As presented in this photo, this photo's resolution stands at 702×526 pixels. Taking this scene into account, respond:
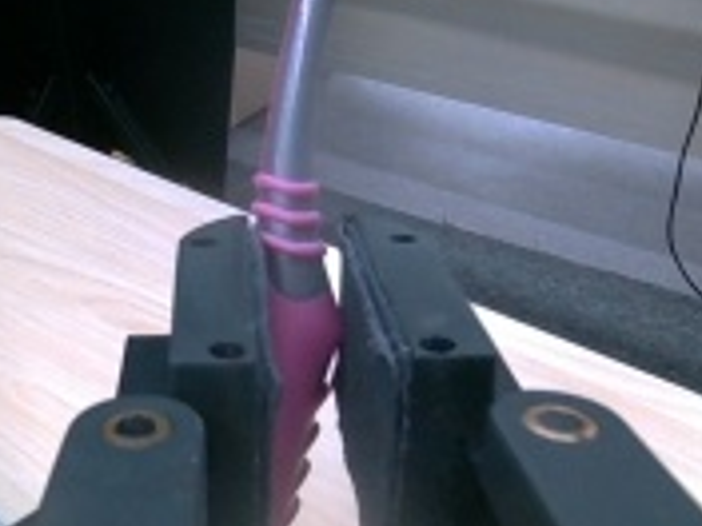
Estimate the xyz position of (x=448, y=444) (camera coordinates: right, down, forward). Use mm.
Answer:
(8, 16, 80)

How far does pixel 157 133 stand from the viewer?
1415 mm

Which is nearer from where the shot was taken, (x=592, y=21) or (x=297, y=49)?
(x=297, y=49)

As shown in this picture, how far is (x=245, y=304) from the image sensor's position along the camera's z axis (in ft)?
0.275

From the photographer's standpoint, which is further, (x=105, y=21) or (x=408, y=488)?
(x=105, y=21)

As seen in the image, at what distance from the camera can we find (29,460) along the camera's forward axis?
34.5cm

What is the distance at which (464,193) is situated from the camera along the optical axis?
1802 millimetres

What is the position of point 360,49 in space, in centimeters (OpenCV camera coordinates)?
(1.5, -39.8, 162.5)

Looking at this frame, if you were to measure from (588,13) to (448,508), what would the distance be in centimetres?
138.5

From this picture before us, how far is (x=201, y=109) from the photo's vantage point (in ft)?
4.790

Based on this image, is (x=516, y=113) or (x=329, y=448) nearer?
(x=329, y=448)

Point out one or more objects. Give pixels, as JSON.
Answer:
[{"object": "pink handle", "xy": [297, 360]}]

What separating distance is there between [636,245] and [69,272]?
1.339m

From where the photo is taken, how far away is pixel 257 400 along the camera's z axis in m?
0.076

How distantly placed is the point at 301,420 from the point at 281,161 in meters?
0.029

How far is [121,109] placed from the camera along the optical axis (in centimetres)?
132.0

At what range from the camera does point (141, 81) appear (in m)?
1.339

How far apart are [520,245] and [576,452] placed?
167.9cm
